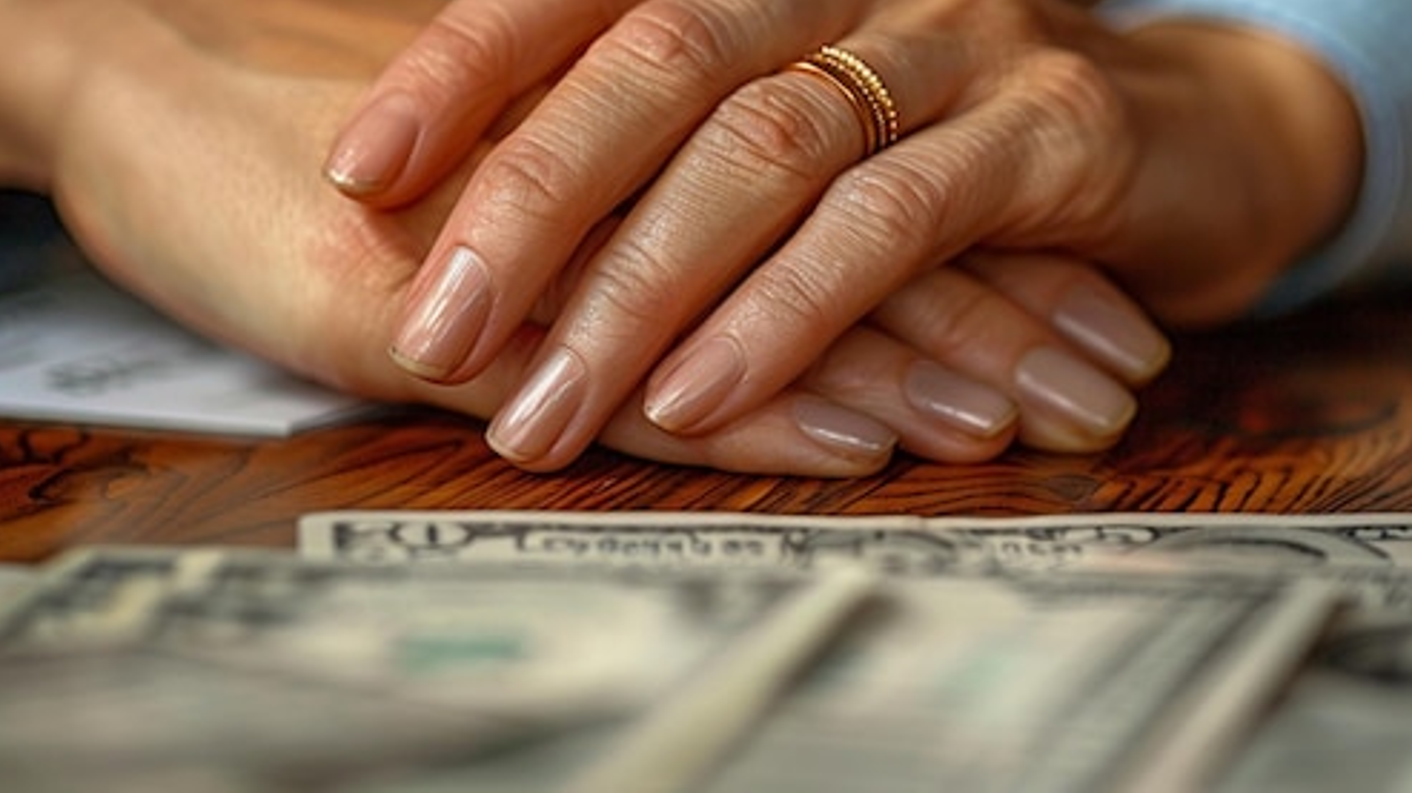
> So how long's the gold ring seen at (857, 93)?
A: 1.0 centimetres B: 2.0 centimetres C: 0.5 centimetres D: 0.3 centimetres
B
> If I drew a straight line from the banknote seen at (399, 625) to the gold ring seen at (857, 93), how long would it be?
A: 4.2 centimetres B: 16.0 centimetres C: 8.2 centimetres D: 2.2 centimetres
B
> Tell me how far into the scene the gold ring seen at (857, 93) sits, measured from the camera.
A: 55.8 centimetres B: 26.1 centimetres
A
